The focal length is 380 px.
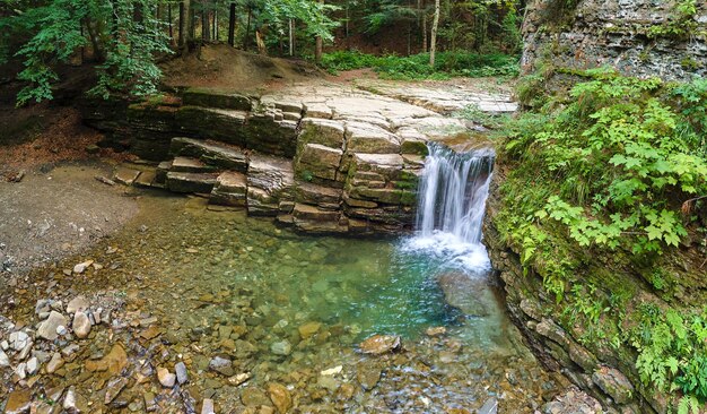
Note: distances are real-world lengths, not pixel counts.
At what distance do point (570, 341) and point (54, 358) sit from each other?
6182mm

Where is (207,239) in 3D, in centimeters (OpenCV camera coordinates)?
(-288, 63, 756)

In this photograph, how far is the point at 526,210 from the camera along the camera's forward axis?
548 cm

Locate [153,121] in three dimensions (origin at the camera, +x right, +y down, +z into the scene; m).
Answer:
(-5.28, -2.25, 10.12)

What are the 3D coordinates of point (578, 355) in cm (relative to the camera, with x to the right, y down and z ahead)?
(261, 172, 446)

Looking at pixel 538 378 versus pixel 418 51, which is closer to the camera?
pixel 538 378

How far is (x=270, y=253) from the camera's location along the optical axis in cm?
736

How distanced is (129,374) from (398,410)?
3159mm

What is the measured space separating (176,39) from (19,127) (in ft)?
22.9

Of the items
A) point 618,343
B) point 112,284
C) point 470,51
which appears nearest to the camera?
point 618,343

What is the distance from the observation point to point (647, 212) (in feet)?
13.4

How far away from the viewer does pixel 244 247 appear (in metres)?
7.46

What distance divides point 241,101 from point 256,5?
5760mm

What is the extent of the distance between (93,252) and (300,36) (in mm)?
16616

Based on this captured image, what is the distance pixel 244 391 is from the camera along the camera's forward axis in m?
4.50

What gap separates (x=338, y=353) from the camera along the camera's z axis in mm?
5152

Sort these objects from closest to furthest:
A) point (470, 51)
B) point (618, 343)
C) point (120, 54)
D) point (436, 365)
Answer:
point (618, 343) → point (436, 365) → point (120, 54) → point (470, 51)

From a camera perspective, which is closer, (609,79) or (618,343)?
(618,343)

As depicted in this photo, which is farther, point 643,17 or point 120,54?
point 120,54

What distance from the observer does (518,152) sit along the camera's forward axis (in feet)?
20.5

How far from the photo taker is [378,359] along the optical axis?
5.07 meters

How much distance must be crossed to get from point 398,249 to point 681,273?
4657mm

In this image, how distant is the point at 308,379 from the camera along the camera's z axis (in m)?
4.73
